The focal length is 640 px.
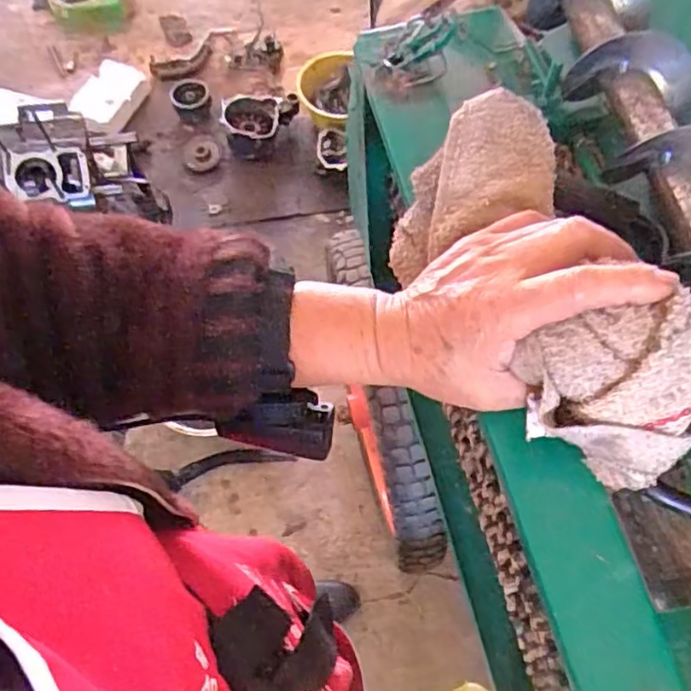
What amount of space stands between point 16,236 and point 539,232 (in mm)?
256

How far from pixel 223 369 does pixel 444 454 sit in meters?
0.336

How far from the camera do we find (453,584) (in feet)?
4.117

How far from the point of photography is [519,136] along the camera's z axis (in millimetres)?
388

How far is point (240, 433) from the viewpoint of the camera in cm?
38.8

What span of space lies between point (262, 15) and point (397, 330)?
7.745 ft

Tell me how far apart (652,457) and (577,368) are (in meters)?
0.059

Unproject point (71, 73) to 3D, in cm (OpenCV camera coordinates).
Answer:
(-84.3, -81.5, 220.0)

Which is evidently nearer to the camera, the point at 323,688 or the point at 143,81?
the point at 323,688

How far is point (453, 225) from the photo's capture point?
0.378 m

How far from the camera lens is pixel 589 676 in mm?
277

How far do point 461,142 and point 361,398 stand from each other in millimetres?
832

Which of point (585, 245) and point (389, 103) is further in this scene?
point (389, 103)

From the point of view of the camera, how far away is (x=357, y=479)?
1.409m

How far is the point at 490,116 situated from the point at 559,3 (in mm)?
164

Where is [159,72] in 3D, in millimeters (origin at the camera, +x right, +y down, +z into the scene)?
(-579, -836, 2225)

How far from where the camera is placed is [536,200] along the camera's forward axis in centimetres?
36.8

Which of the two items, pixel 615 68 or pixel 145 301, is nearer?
pixel 145 301

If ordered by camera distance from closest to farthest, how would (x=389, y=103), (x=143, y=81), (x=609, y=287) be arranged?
(x=609, y=287) → (x=389, y=103) → (x=143, y=81)

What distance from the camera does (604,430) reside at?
1.003 feet

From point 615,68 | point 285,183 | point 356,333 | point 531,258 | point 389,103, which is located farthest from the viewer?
point 285,183

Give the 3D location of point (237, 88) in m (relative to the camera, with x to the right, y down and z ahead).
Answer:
(-0.326, -0.776, 2.175)

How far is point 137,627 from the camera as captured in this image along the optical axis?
227 mm
